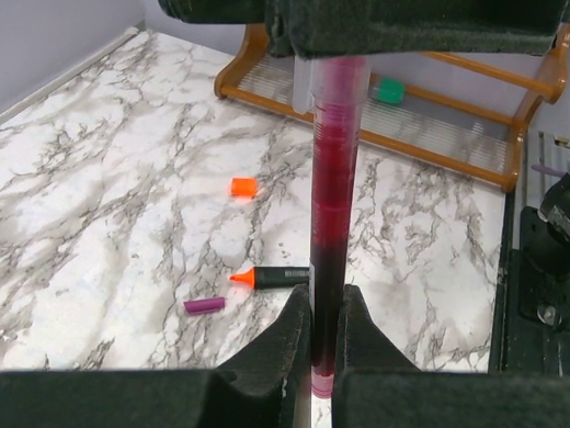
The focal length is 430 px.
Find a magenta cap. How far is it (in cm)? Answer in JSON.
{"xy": [208, 304], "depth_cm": 45.5}
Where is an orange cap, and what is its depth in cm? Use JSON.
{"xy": [242, 187], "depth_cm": 57.0}
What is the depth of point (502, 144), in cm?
74.0
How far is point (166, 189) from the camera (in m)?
0.559
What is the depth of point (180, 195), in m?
0.556
